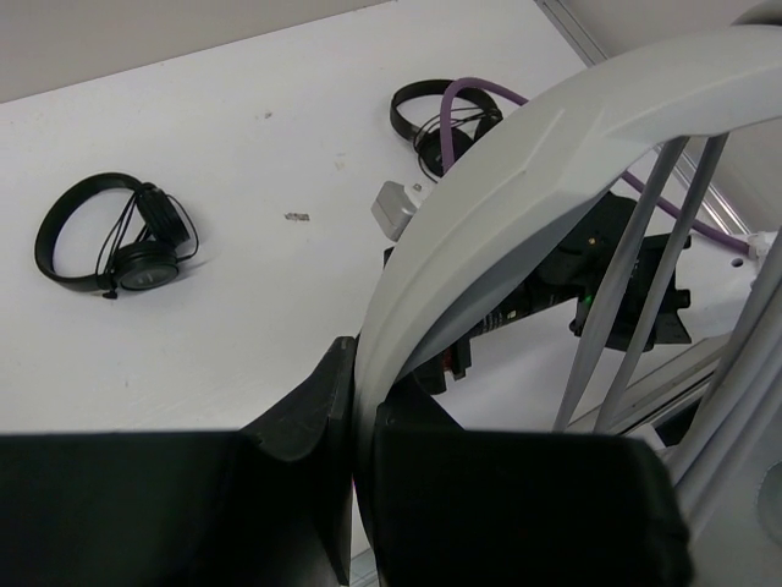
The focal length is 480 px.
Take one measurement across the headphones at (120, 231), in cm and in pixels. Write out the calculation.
Physical span ≈ 13.7 cm
Opposite edges: (99, 290), (139, 181)
Span in the image = √((139 - 99)² + (290 - 181)²) = 116 px
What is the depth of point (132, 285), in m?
0.53
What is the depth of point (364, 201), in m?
0.64
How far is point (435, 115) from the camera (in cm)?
70.7
